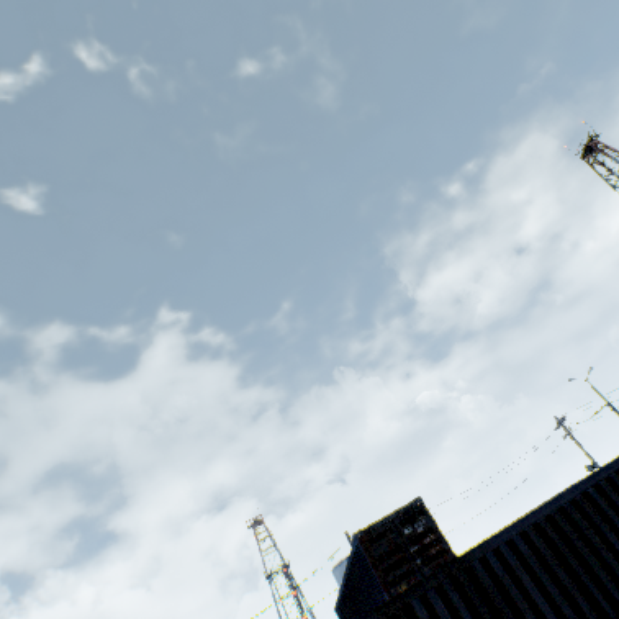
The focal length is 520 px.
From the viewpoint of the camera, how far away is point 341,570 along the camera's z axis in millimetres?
53052

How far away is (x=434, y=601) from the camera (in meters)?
8.54

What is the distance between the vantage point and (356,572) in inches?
784

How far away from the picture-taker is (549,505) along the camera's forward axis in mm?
9462
